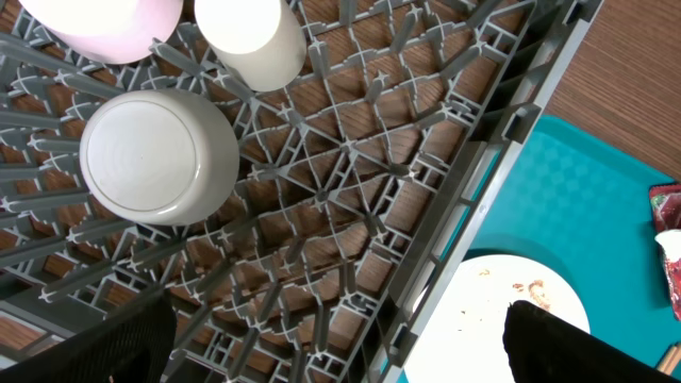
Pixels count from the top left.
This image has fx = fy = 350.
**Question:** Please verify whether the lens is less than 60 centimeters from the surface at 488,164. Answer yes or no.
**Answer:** yes

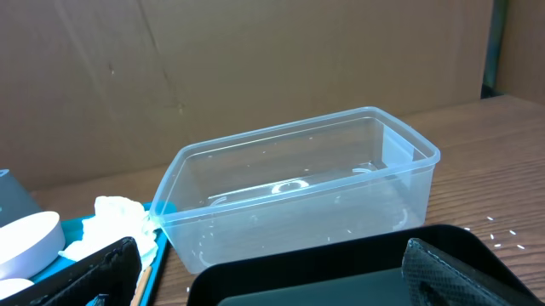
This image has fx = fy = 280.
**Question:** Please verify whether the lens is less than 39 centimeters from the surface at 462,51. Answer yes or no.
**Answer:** no

